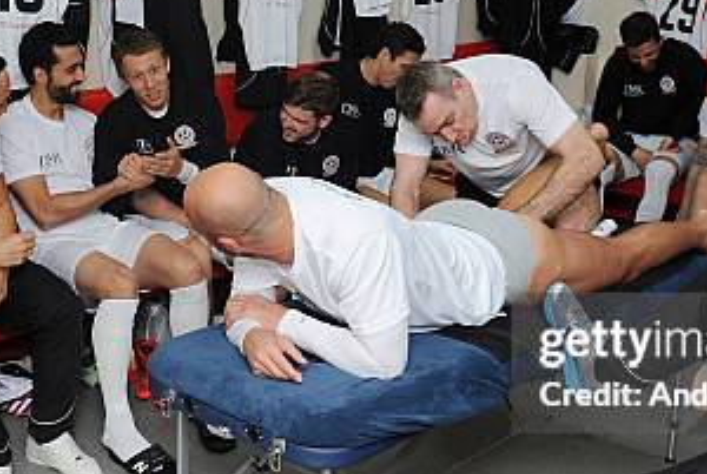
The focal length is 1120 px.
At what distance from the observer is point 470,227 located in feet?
8.98

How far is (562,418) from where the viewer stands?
3459 millimetres

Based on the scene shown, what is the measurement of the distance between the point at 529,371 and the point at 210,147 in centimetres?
168

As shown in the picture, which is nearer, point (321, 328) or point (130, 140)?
point (321, 328)

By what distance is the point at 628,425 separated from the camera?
11.3ft

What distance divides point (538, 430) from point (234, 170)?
1.65m

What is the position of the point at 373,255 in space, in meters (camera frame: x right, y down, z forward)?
(0.04, 0.04, 2.20)

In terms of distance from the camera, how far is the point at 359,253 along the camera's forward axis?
219cm

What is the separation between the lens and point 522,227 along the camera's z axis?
2.79 meters

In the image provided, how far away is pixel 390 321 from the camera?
2.23 meters

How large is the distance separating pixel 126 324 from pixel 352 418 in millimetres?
1270

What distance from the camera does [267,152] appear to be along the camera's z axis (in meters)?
3.84

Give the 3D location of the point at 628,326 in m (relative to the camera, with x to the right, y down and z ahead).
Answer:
(0.70, 0.23, 2.85)

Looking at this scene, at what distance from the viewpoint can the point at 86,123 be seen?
365 cm

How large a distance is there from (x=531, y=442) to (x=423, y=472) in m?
0.39

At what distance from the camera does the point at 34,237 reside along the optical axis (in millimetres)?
3187

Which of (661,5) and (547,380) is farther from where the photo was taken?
(661,5)

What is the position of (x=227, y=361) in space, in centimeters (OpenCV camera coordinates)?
(-26, 26, 236)

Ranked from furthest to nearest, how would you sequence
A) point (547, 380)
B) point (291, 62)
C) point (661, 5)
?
1. point (661, 5)
2. point (291, 62)
3. point (547, 380)

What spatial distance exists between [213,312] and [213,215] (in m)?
1.89

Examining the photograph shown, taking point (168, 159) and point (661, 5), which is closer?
point (168, 159)

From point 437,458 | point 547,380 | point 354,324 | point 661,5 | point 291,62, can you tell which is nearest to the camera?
point 354,324

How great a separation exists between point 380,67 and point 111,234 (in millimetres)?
1224
